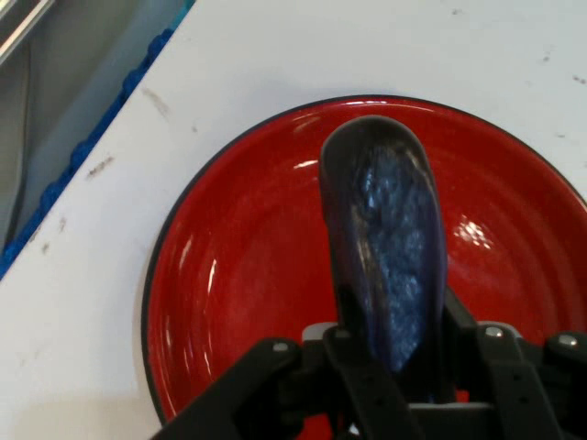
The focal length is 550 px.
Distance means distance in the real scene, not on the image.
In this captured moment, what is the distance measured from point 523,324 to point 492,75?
163mm

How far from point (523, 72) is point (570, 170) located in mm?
73

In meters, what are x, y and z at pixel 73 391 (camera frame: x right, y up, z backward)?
(-0.112, -0.088, -0.284)

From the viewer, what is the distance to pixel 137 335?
0.295 m

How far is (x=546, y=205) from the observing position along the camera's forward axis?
0.316m

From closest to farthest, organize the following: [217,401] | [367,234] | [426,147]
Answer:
[217,401]
[367,234]
[426,147]

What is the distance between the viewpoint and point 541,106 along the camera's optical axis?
359mm

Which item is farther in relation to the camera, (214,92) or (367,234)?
(214,92)

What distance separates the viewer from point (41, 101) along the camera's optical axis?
1.798 feet

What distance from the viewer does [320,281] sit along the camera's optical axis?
30.8 cm

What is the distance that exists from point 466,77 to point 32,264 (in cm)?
28.6

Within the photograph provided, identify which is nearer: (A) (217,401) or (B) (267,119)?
(A) (217,401)

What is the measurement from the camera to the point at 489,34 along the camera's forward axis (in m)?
0.377

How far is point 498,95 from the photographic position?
1.183 feet

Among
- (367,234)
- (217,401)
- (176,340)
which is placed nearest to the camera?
(217,401)

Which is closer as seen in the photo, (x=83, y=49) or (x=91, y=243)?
(x=91, y=243)

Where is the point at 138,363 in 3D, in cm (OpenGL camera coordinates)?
(-8.1, -7.5, -29.1)

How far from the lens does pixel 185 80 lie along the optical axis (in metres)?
0.351

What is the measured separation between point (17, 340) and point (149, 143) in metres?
0.130

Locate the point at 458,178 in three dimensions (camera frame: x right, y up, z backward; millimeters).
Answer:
(97, 24, -330)

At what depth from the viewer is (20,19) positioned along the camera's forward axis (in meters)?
0.435

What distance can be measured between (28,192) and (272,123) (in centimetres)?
38.0

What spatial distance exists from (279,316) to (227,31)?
0.191 metres
